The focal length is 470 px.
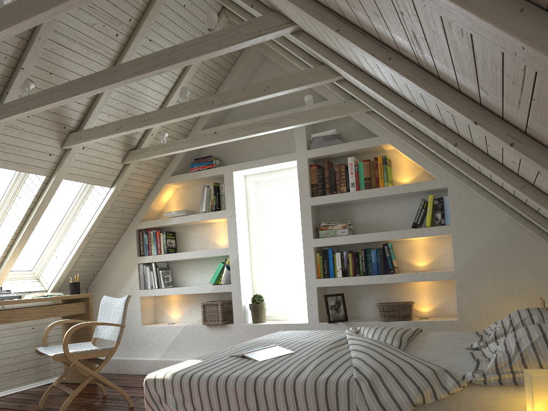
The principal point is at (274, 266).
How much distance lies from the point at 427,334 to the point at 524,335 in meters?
1.09

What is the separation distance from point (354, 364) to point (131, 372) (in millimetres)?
3181

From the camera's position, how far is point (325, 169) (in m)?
3.74

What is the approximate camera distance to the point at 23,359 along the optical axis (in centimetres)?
416

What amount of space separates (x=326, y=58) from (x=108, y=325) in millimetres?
2251

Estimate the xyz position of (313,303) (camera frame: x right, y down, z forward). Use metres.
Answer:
(0.32, 0.30, 3.77)

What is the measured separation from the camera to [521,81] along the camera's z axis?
81cm

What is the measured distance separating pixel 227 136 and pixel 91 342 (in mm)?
1883

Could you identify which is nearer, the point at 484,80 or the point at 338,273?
the point at 484,80

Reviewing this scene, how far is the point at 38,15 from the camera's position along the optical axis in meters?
1.74

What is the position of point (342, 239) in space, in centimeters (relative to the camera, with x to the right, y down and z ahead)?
(53, -21, 366)

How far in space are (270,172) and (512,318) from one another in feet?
8.05

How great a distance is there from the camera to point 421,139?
7.69ft

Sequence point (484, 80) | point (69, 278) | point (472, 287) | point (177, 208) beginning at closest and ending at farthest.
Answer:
point (484, 80)
point (472, 287)
point (69, 278)
point (177, 208)

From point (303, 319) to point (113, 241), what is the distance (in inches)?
80.1

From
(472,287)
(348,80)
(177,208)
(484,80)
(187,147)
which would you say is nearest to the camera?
(484,80)

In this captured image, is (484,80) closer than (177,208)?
Yes

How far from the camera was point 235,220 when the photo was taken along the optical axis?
160 inches

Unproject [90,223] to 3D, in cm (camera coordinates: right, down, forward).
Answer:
(-162, -38, 416)

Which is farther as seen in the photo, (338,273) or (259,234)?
(259,234)

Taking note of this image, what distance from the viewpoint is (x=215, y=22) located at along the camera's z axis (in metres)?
2.14

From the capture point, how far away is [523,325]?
86.5 inches

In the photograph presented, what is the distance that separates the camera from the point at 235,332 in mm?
4094
